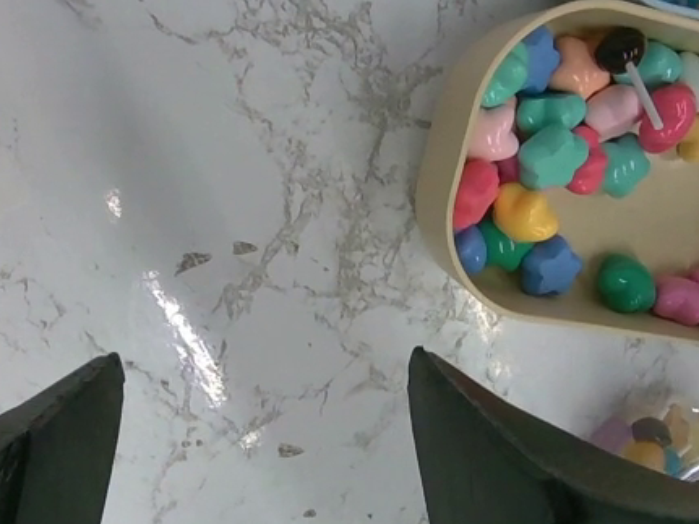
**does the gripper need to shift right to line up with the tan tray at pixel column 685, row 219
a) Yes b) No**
a) Yes

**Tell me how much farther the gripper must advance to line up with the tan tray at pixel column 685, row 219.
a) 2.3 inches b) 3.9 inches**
b) 3.9 inches

